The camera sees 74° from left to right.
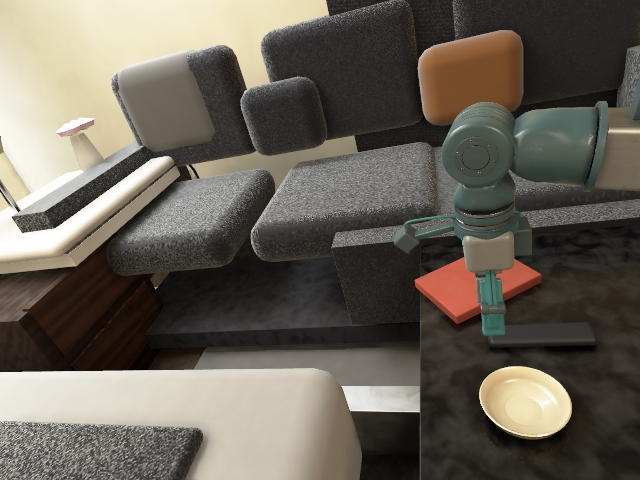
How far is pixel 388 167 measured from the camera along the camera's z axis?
4.979 feet

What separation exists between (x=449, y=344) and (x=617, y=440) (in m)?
0.296

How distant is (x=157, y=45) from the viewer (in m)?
2.205

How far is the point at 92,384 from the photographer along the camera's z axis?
857mm

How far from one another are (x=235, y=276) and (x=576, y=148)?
5.427ft

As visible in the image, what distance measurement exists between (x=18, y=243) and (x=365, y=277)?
112.8cm

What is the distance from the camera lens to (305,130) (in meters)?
1.628

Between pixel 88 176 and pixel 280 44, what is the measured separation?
0.897 m

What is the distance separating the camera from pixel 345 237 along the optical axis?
1.250m

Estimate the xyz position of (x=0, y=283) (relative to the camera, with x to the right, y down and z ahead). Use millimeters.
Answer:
(-1117, 152, 1481)

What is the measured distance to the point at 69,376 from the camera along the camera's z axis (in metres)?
0.903

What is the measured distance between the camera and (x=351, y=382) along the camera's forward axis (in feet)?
4.514

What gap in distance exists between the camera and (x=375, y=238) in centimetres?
120.4

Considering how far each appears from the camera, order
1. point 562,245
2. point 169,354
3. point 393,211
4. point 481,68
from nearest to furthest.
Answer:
point 562,245 → point 393,211 → point 481,68 → point 169,354

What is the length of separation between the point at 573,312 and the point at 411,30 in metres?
1.085

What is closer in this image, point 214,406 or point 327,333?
point 214,406

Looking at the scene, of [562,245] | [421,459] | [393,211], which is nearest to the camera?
[421,459]

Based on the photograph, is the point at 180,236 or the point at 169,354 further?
the point at 169,354

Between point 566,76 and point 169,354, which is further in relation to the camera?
point 169,354

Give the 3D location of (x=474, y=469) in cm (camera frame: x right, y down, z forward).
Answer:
(22.8, 33.8, 62.4)

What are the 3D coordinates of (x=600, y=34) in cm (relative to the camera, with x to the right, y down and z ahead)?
(88.8, -65.1, 134.2)

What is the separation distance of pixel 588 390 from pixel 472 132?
53.1cm

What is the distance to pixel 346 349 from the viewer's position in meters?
1.506
